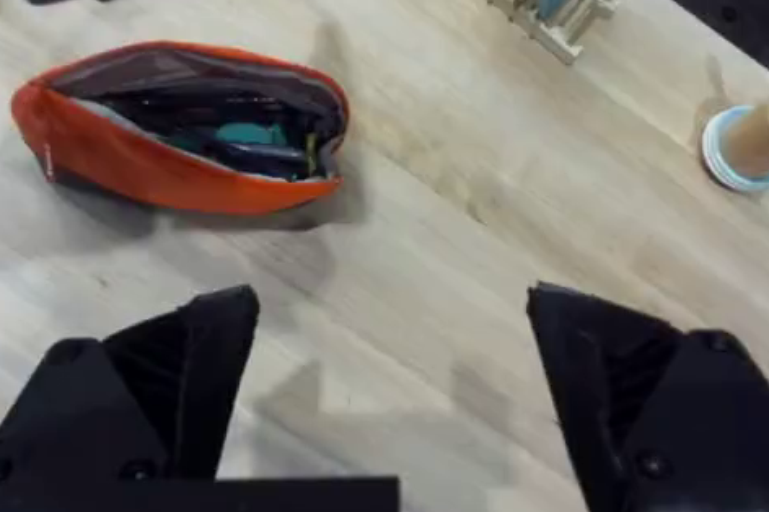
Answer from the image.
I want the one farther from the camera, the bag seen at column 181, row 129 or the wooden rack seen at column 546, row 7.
The farther one is the wooden rack.
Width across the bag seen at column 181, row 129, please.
Something like 113 millimetres.
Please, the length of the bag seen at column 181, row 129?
Approximately 224 millimetres.
